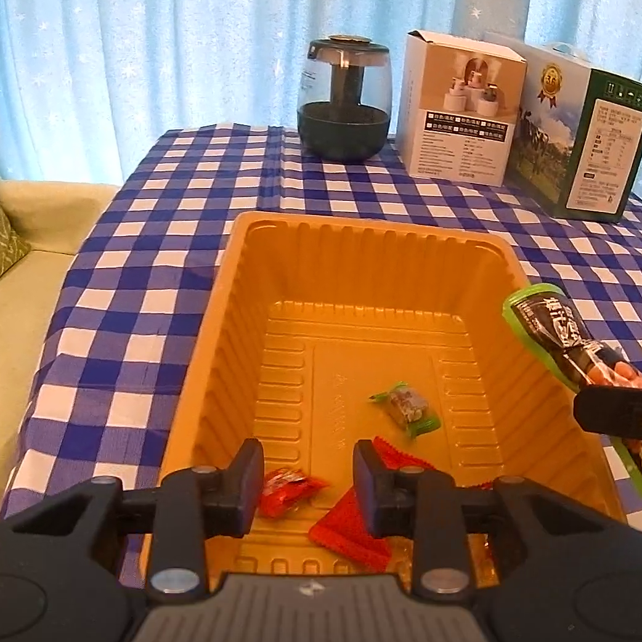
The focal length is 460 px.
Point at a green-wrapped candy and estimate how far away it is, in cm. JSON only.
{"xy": [406, 407], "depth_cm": 27.6}
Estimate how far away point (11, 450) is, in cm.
61.4
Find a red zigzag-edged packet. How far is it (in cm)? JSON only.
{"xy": [348, 527], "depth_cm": 22.2}
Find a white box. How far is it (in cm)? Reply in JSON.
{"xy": [459, 108], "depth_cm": 50.0}
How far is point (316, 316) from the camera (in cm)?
35.4
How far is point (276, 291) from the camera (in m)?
0.357
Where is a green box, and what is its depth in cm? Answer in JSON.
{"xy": [588, 133], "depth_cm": 43.3}
